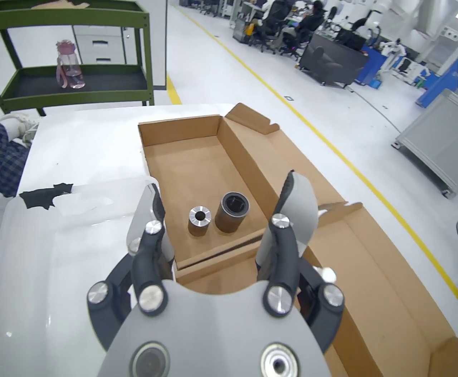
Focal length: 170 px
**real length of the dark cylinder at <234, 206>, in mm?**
81 mm.

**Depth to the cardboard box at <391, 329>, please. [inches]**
9.6 in.

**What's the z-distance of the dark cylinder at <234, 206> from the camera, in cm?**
32.1 cm.

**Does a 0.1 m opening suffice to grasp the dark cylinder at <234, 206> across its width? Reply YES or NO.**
YES.

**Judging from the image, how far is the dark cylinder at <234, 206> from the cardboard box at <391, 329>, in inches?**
13.4 in.

